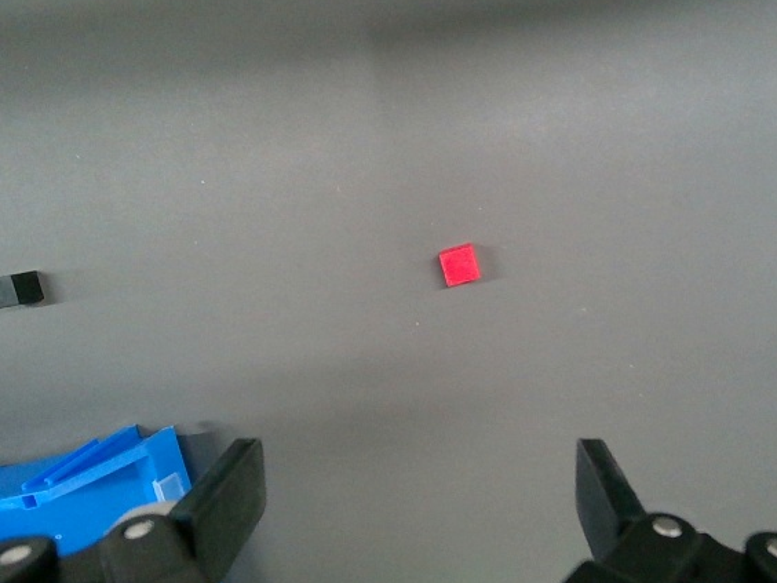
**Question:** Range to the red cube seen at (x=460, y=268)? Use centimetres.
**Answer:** ~58.7 centimetres

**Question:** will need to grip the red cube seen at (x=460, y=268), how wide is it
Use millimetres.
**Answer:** ~39 millimetres

